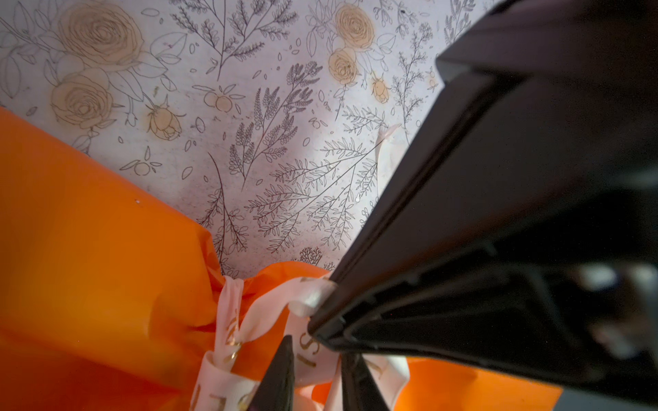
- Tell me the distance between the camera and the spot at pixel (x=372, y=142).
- Around 199 mm.
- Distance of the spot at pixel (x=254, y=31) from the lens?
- Around 169 mm.
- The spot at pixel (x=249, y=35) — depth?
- Around 167 mm.
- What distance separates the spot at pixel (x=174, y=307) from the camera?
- Around 89 mm.
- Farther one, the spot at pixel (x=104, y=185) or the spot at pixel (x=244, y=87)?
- The spot at pixel (x=244, y=87).
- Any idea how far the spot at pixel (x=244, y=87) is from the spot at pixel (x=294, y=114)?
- Around 39 mm.
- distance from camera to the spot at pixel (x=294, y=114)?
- Around 175 mm.
